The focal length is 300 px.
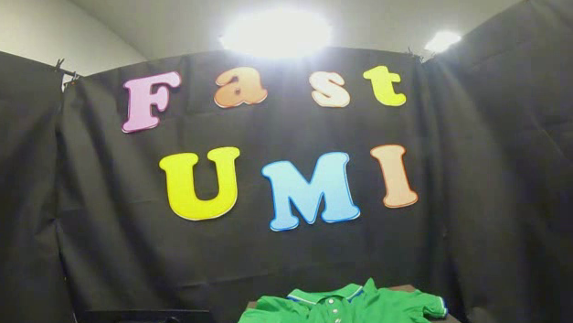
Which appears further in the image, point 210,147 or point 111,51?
point 111,51

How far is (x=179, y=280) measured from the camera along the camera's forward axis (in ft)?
3.25

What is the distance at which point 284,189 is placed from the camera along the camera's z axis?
1167mm

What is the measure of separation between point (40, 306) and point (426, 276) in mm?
1519

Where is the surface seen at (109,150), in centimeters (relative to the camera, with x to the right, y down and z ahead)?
(-70.9, -9.6, 107.3)

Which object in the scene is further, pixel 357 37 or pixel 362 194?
pixel 357 37

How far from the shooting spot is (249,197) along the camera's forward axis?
3.797 feet

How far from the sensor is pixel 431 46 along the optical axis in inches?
109.35

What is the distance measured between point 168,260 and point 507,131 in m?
1.43

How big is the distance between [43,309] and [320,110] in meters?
1.42

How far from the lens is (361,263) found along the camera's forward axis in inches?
41.90

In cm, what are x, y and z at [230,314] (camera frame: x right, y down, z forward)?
(-21.7, 64.5, 97.1)

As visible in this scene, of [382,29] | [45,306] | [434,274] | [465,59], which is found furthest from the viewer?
[382,29]

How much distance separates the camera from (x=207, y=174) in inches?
45.89

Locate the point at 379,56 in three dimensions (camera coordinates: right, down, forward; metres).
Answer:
(0.471, -0.665, 1.448)

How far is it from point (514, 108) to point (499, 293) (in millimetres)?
807

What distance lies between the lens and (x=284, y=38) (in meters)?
2.94

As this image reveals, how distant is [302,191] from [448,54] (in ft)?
3.60

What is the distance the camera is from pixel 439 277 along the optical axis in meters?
1.05

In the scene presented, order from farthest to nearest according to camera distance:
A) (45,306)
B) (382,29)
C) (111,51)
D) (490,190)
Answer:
(382,29)
(111,51)
(490,190)
(45,306)

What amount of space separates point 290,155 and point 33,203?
3.400 feet

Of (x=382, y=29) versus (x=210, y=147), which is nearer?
(x=210, y=147)

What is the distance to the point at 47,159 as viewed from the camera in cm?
93.1
